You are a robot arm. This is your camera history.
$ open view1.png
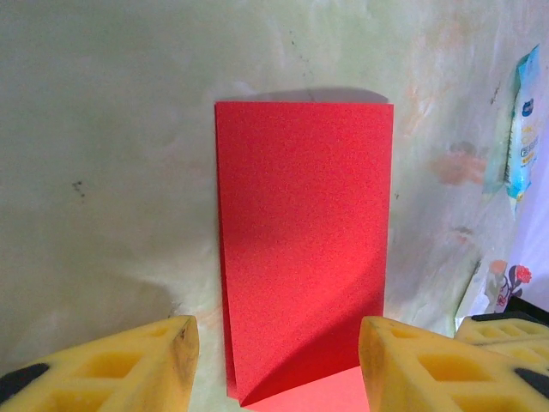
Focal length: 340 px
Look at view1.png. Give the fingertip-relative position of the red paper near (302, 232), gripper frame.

8 millimeters right, 5 millimeters up, 33 millimeters forward

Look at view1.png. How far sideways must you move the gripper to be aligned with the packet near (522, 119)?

248 millimeters right

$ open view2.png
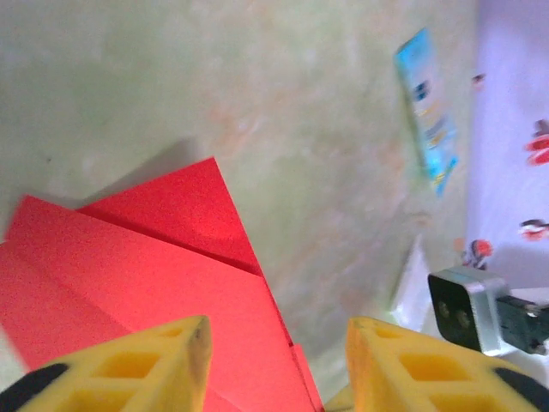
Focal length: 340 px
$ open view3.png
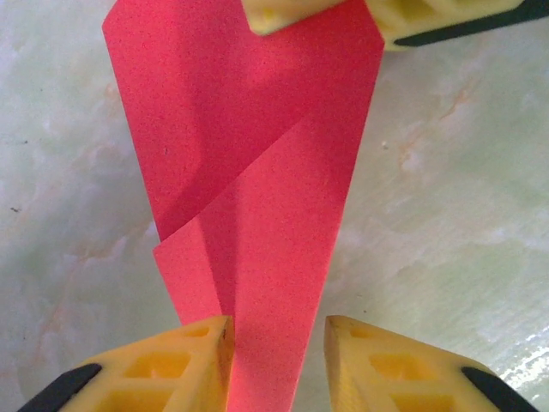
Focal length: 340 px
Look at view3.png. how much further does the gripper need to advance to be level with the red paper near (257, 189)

24 millimeters

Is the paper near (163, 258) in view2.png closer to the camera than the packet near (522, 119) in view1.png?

yes

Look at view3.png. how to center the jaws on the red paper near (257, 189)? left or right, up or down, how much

7 millimeters left, 27 millimeters up

